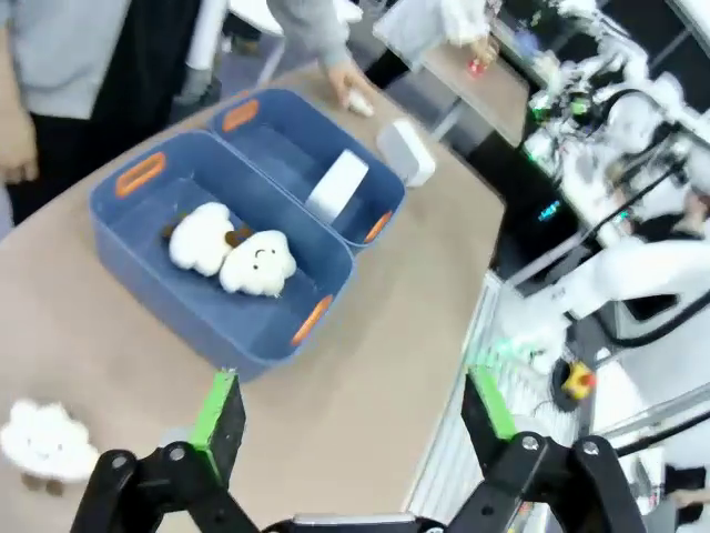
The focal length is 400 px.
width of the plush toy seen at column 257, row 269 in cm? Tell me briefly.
The true width of the plush toy seen at column 257, row 269 is 8.6cm.
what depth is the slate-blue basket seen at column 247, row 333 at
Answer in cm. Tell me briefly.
The slate-blue basket seen at column 247, row 333 is at a depth of 46.2cm.
